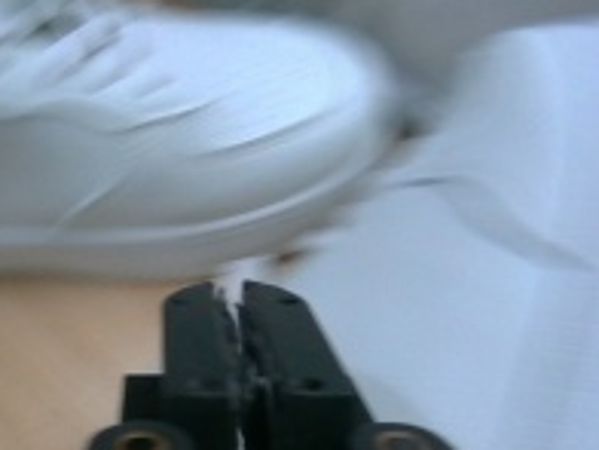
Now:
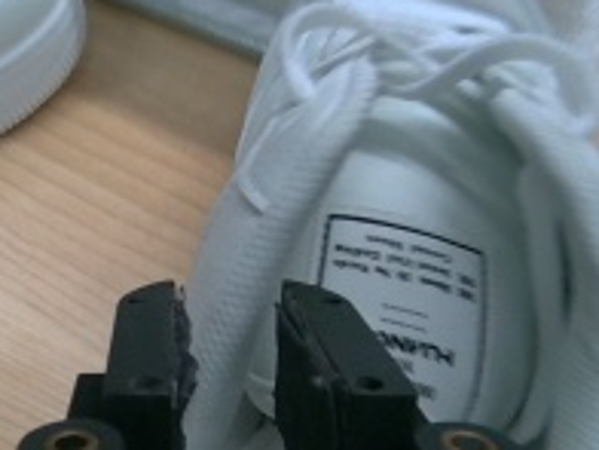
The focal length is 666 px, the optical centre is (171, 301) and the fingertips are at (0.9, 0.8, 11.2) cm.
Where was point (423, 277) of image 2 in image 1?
out of view
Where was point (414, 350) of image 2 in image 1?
out of view
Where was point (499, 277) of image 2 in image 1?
out of view
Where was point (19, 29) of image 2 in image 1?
[324, 174]
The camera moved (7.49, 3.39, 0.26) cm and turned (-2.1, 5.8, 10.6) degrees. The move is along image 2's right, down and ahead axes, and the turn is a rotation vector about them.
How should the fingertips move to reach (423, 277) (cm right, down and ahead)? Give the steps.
Match in image 1: out of view, so can't triangulate
Depth by eye ~ 14.0 cm
Right of the camera = (x - centre x) * depth / focal length = (423 - 171) * 14.0 / 666 = 5.3 cm
Down from the camera = (y - centre y) * depth / focal length = (277 - 301) * 14.0 / 666 = -0.5 cm
Offset = (right, down, depth) - fingertips = (5.3, -0.5, 14.0) - (0.9, 0.8, 11.2) = (4.4, -1.3, 2.8) cm
If I closed now, would that point be between the fingertips? no
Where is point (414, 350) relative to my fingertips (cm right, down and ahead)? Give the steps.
Match in image 1: out of view, so can't triangulate
Depth by eye ~ 13.4 cm
Right of the camera = (x - centre x) * depth / focal length = (414 - 171) * 13.4 / 666 = 4.9 cm
Down from the camera = (y - centre y) * depth / focal length = (350 - 301) * 13.4 / 666 = 1.0 cm
Offset = (right, down, depth) - fingertips = (4.9, 1.0, 13.4) - (0.9, 0.8, 11.2) = (4.0, 0.2, 2.2) cm
If I closed now, would that point be between the fingertips? no
